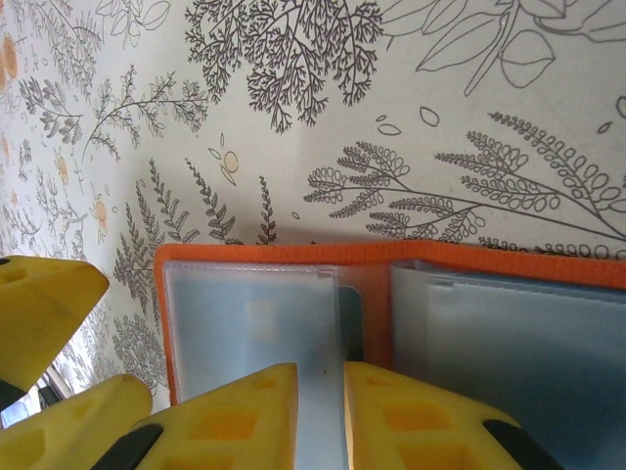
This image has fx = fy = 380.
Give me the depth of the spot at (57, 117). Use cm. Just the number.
23

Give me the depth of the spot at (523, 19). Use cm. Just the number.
7

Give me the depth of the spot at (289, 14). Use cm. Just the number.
10

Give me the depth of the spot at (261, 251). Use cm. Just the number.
10

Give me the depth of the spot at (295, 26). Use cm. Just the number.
10

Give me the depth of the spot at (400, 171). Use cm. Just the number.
9

